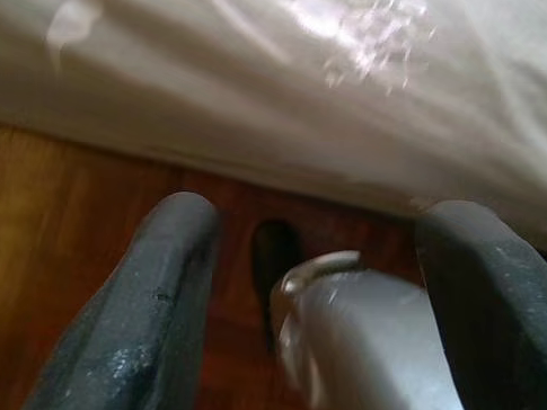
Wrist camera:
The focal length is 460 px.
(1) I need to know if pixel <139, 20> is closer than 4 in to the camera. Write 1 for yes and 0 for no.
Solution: 0
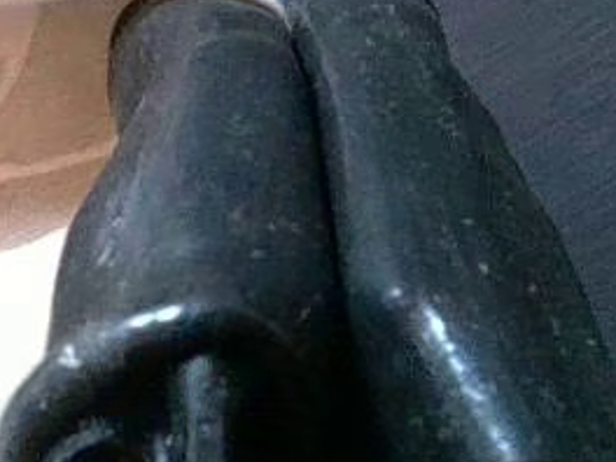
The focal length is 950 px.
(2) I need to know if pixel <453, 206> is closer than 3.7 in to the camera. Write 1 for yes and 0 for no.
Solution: 1
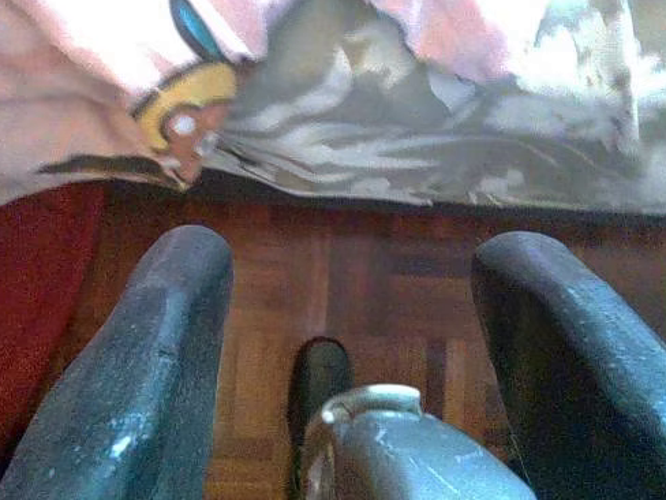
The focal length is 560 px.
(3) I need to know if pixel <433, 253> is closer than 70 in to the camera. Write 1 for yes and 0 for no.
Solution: 1
